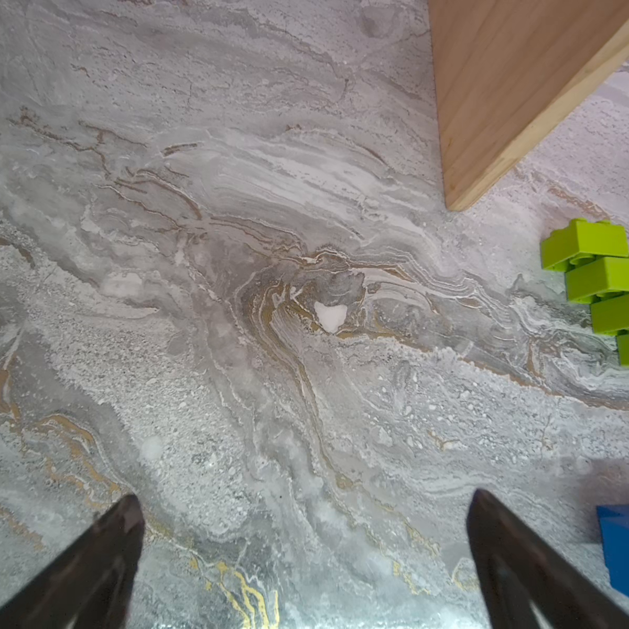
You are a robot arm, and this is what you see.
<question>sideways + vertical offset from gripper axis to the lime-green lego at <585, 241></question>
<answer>right 6.6 in, up 1.0 in</answer>
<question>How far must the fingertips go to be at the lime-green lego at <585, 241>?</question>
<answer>8.8 in</answer>
